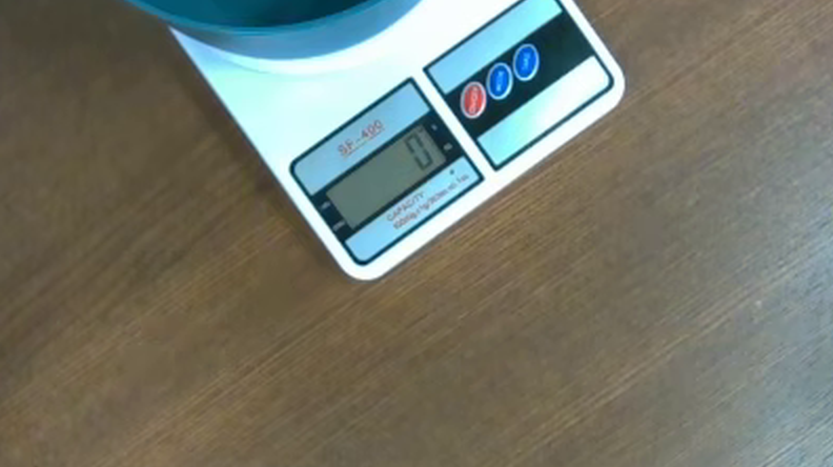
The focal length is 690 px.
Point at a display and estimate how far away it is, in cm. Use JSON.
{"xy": [404, 163], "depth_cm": 30.1}
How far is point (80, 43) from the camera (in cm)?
33.1
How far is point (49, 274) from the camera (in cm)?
32.1
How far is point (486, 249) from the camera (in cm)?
31.4
